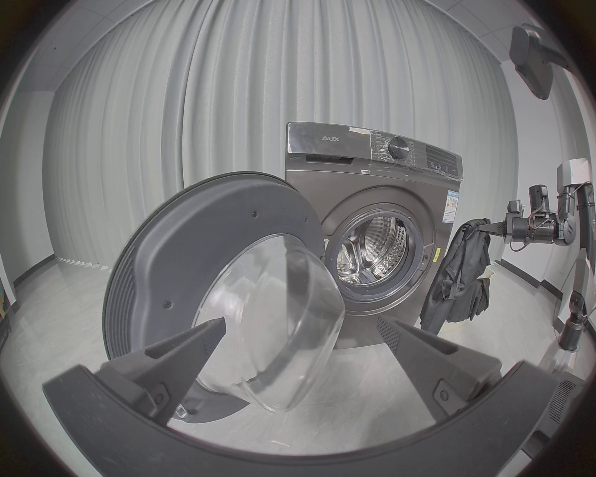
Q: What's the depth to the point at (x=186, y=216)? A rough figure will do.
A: about 12 cm
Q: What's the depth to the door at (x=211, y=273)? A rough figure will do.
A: about 15 cm
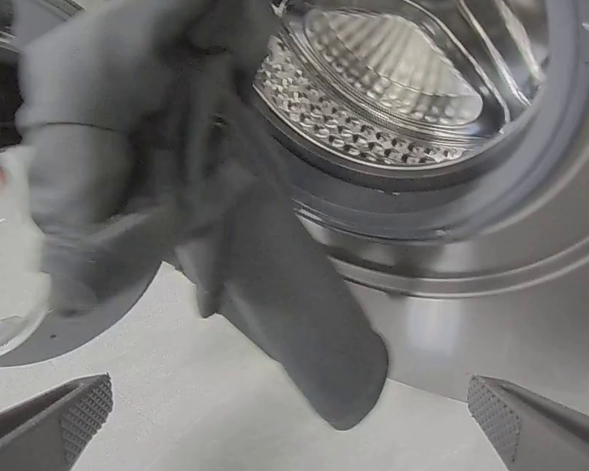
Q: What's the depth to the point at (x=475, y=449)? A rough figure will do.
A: about 44 cm
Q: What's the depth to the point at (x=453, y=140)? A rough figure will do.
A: about 55 cm
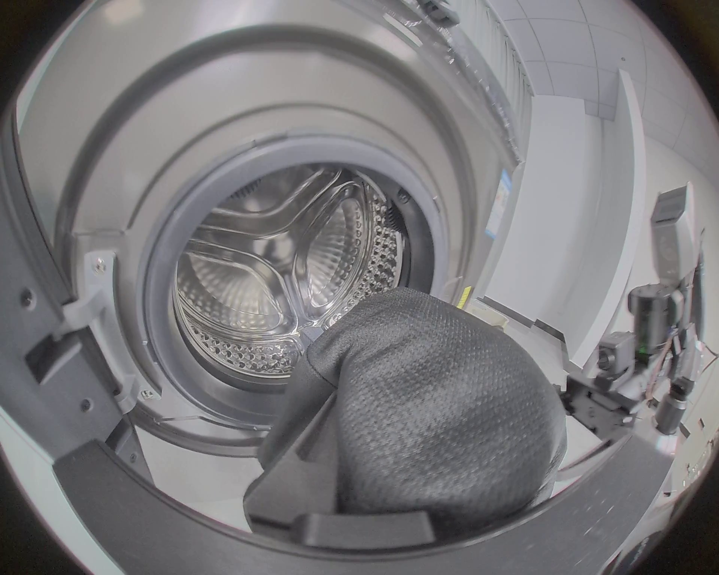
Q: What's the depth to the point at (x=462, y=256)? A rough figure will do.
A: about 28 cm
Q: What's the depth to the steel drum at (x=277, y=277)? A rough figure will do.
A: about 43 cm
